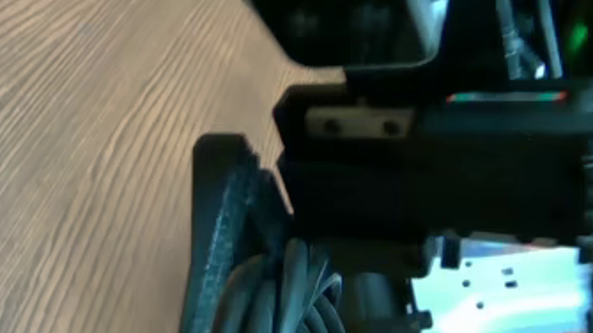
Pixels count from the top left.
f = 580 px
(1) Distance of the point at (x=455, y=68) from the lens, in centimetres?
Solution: About 18 cm.
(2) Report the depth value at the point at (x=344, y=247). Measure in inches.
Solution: About 8 in.
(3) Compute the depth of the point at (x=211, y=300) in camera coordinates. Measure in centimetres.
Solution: About 17 cm.
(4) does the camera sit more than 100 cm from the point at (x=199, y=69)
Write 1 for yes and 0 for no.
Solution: 0
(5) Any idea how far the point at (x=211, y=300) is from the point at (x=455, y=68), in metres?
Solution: About 0.10 m.
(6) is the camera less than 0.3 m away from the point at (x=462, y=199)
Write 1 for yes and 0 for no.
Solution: 1
